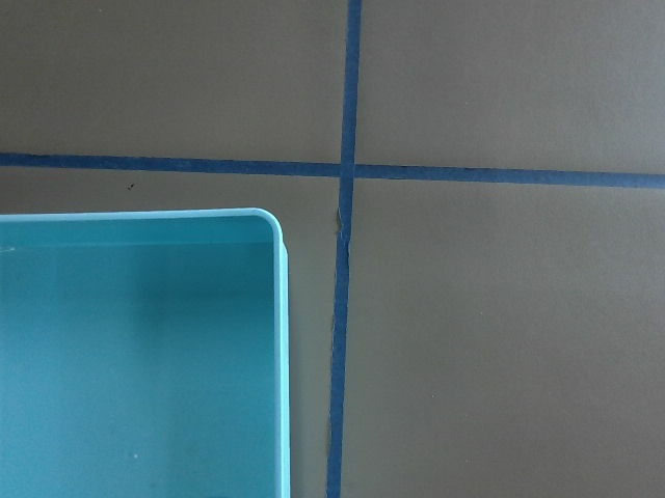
Prompt: What is the distance between the camera and the spot at (400, 37) in inches? Format: JSON
Response: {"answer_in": 14.3}

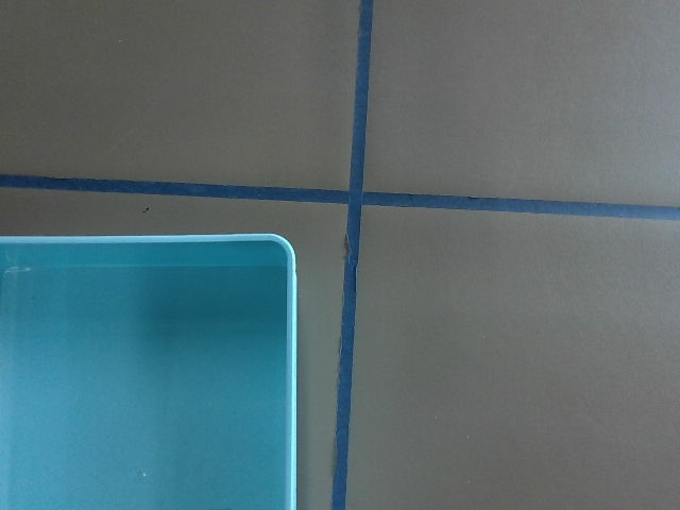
Prompt: What is the distance between the camera and the spot at (390, 157) in inches? Format: JSON
Response: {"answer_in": 14.7}

